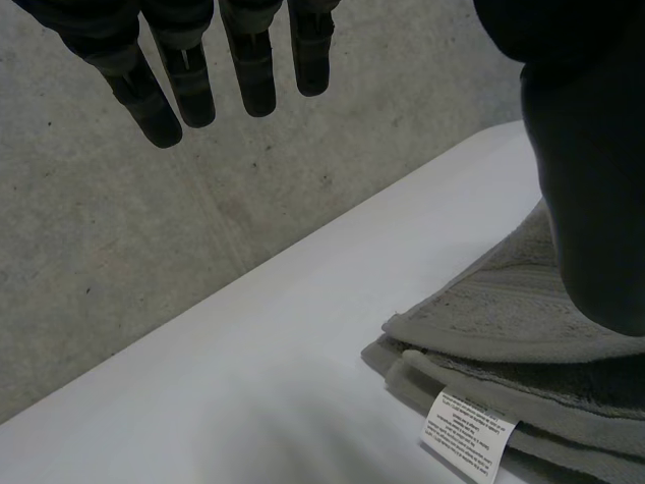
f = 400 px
front-most of the spot at pixel (261, 128), the spot at pixel (430, 150) = The spot at pixel (261, 128).
the spot at pixel (415, 33) depth (from camera) = 0.814 m.
distance from camera to the spot at pixel (143, 294) = 0.592 m.
